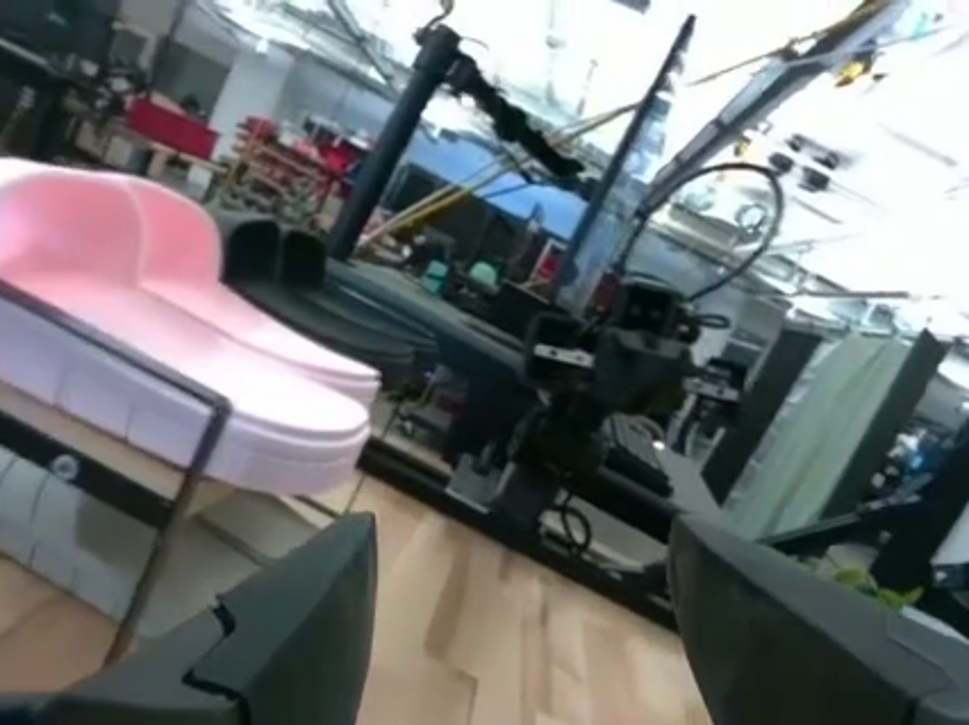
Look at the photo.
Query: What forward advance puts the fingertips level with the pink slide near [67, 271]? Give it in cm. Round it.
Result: Approx. 20 centimeters.
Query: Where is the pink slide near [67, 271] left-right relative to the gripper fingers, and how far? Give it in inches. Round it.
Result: Approximately 7 inches left.
